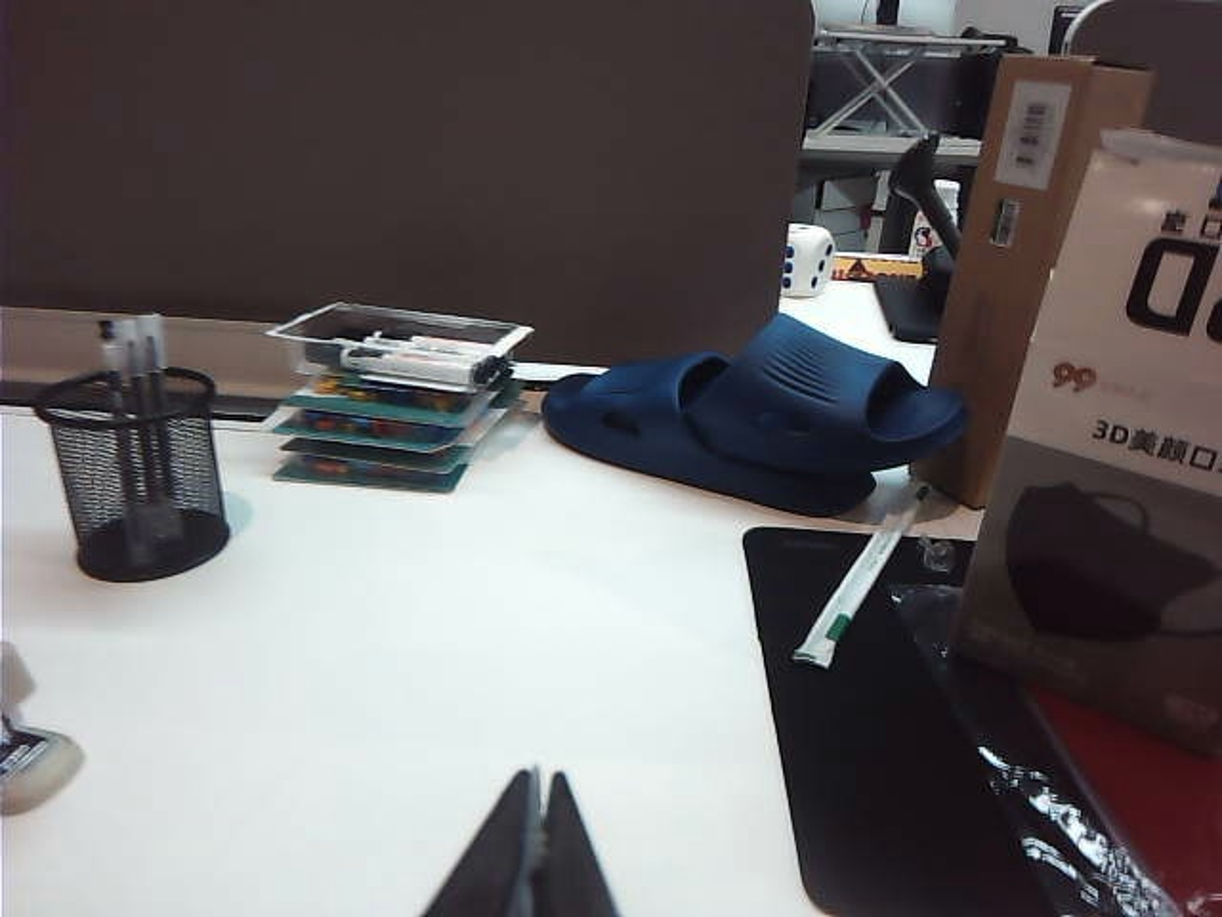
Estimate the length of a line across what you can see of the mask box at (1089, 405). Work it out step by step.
Real span ≈ 24.6 cm
Edge pixels: (1089, 165), (1089, 702)
Span in pixels = 702 − 165 = 537 px
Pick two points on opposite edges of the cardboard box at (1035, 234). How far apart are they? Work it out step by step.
Real span ≈ 29.5 cm
Edge pixels: (968, 505), (1079, 58)
Span in pixels = √((1079 − 968)² + (505 − 58)²) = 461 px
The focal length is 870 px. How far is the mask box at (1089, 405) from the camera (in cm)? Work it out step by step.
Distance = focal length × real span ÷ span in pixels = 870 × 24.6 ÷ 537 = 39.9 cm
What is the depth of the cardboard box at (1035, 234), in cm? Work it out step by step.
Distance = focal length × real span ÷ span in pixels = 870 × 29.5 ÷ 461 = 55.7 cm
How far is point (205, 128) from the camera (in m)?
0.732
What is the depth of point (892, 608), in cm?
49.7
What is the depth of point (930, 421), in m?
0.576
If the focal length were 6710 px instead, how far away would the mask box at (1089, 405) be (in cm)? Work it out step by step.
Distance = focal length × real span ÷ span in pixels = 6710 × 24.6 ÷ 537 = 307.4 cm
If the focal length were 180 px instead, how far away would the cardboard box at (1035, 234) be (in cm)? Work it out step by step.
Distance = focal length × real span ÷ span in pixels = 180 × 29.5 ÷ 461 = 11.5 cm
